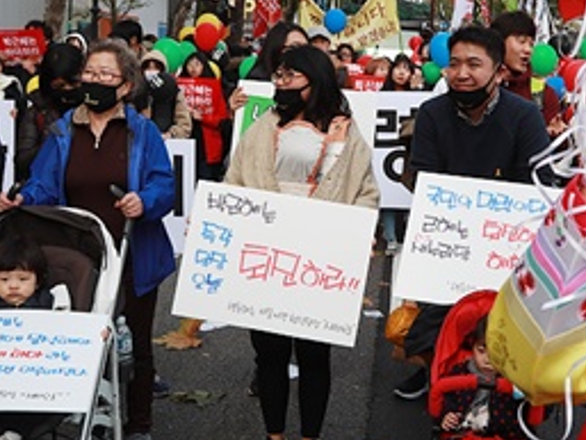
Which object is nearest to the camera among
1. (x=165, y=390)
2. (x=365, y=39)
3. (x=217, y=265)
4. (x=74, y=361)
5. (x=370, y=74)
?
(x=74, y=361)

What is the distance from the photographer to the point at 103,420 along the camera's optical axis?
4.39 meters

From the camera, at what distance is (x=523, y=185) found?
4.68m

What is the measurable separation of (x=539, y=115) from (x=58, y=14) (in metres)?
17.3

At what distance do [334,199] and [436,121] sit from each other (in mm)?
885

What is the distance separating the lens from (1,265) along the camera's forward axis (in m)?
4.08

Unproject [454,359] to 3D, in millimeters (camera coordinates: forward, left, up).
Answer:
(3928, -615, -527)

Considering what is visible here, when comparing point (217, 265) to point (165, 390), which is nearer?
point (217, 265)

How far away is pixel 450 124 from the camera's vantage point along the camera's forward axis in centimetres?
511

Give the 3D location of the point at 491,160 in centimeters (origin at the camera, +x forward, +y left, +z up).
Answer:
(503, -97, 29)

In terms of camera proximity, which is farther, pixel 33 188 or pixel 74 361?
pixel 33 188

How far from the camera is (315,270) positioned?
14.4 feet

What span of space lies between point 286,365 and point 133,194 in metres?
0.99

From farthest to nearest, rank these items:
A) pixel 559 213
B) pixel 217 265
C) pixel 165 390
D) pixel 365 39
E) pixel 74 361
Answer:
pixel 365 39 > pixel 165 390 > pixel 217 265 > pixel 74 361 > pixel 559 213

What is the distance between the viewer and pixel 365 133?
8430 mm

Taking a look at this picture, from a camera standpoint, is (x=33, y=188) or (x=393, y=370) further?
(x=393, y=370)

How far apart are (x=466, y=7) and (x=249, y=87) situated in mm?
5278

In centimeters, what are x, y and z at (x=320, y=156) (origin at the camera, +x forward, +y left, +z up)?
(461, -12, 28)

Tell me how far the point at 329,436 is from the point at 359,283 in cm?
117

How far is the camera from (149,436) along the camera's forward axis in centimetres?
472

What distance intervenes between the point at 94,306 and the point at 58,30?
18.3 metres

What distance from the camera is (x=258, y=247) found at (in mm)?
4442

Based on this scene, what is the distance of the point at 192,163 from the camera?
6.36 meters
